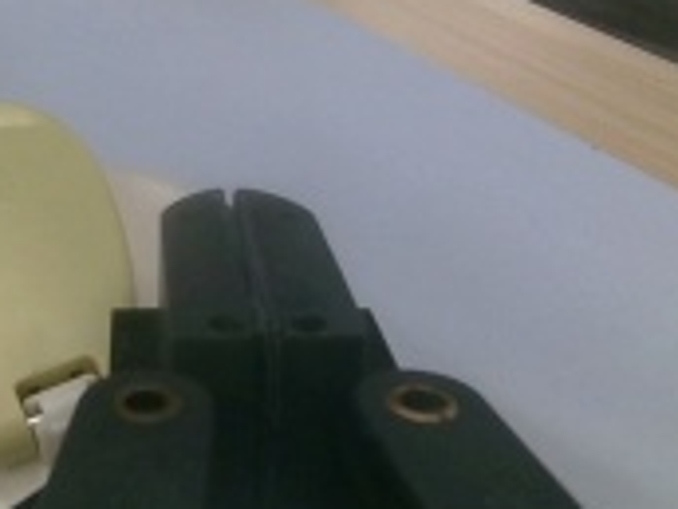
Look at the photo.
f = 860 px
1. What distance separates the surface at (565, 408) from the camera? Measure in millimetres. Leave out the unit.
254
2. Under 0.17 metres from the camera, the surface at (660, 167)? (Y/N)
N
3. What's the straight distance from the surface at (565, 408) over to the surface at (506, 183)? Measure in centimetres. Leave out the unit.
9.0
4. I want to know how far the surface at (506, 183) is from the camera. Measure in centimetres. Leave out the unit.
31.5
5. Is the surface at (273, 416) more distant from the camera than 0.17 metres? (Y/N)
N
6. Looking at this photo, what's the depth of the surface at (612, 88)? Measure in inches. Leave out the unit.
15.6
